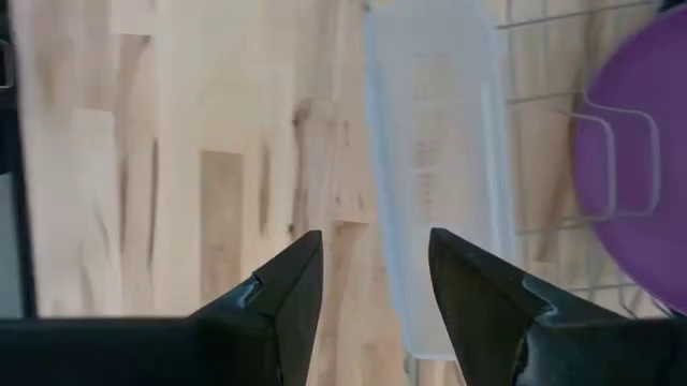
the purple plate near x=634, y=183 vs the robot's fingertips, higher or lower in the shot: Higher
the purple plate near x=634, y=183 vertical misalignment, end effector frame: Down by 32 mm
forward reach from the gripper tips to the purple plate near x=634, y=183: 158 mm
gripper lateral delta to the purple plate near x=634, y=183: Right by 214 mm
